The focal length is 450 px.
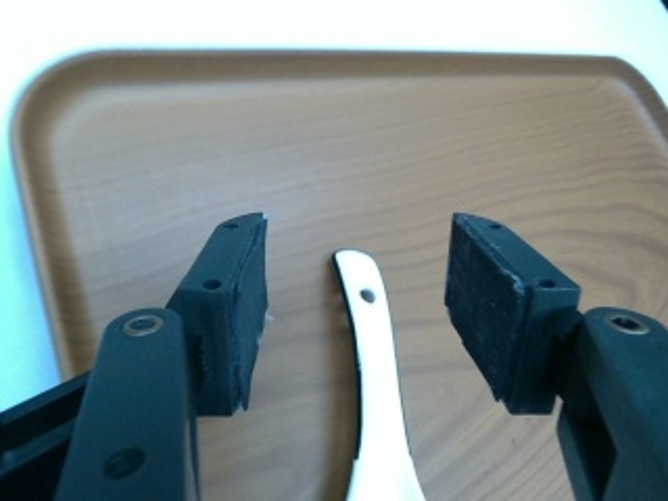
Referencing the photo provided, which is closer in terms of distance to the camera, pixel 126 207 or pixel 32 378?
pixel 32 378

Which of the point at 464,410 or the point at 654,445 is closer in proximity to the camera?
the point at 654,445

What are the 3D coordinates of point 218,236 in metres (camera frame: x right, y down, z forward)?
(-0.025, -0.003, 0.097)

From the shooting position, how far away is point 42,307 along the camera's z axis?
4.73 inches

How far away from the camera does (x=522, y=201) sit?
0.222 metres

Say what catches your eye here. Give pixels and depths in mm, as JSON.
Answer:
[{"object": "handle", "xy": [372, 366], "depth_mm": 139}]

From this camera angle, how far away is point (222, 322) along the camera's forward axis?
0.256ft

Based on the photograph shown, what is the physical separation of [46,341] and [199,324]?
0.066 m

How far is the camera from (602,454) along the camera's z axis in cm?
6.9

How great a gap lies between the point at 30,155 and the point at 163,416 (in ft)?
0.352

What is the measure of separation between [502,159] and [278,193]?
0.407ft

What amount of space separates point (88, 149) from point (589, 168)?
0.832 ft

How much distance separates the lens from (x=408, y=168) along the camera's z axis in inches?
7.72

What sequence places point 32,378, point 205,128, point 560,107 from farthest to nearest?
point 560,107
point 205,128
point 32,378

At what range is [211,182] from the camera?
153 mm

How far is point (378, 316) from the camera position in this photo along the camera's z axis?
0.481 feet

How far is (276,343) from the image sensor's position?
14.3 centimetres

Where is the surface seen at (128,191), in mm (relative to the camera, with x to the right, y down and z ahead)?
(-64, -18, 139)
